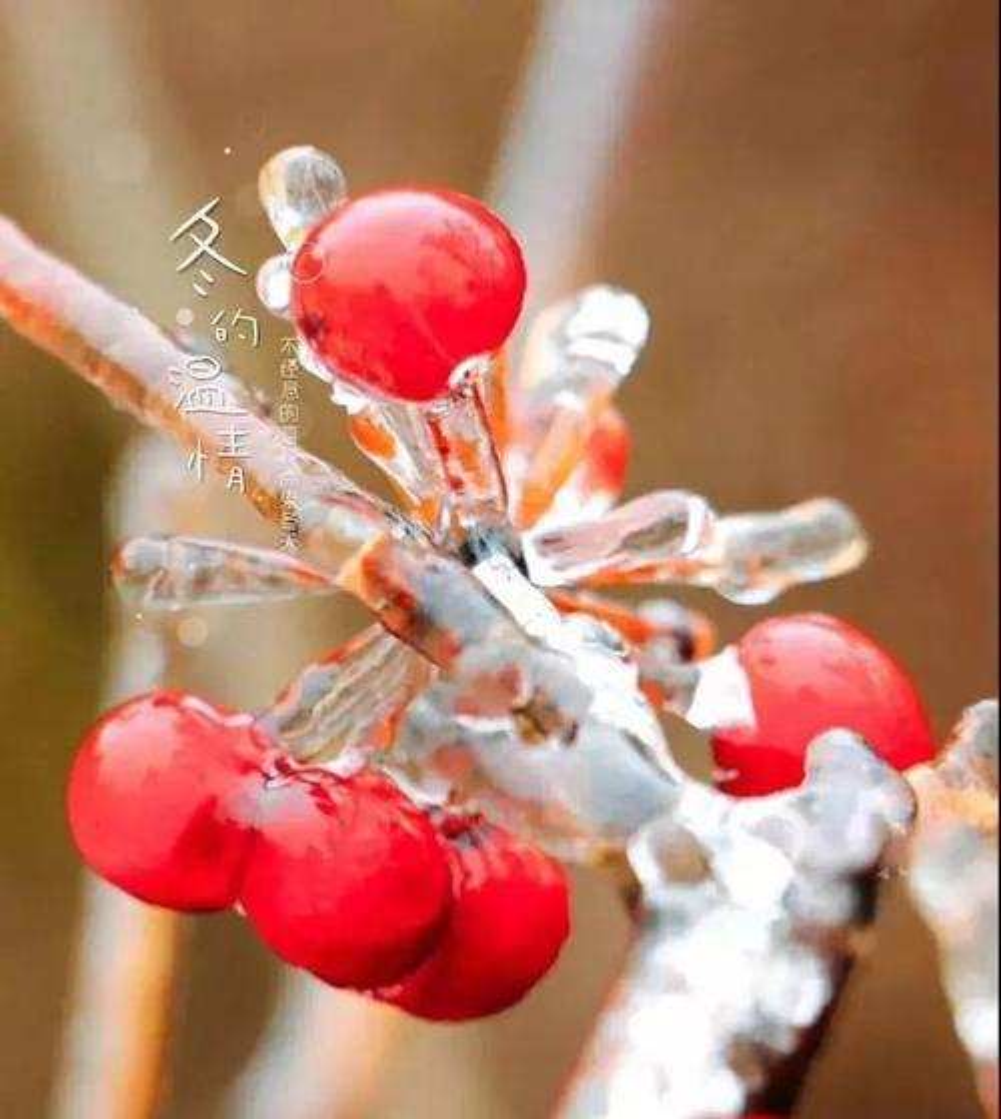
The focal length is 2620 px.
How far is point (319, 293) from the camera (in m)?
0.085
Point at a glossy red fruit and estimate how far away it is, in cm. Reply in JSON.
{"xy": [407, 289], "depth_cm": 8.4}
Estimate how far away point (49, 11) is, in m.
0.134
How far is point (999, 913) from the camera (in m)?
0.075
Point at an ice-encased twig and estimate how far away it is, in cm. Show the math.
Location: (753, 551)
Opposite edges: (541, 559), (865, 539)
Apparent span = √((865 − 541)² + (559 − 539)²) = 325 px
Real span ≈ 1.2 cm
Distance from the camera = focal length × real span / apparent span = 2620 × 1.2 / 325 = 9.7 cm
